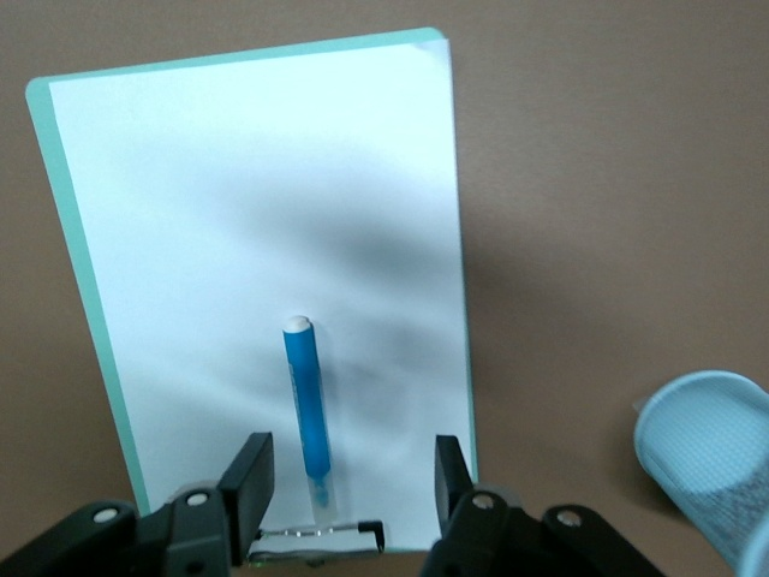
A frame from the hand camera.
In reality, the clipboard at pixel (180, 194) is 22 cm wide.
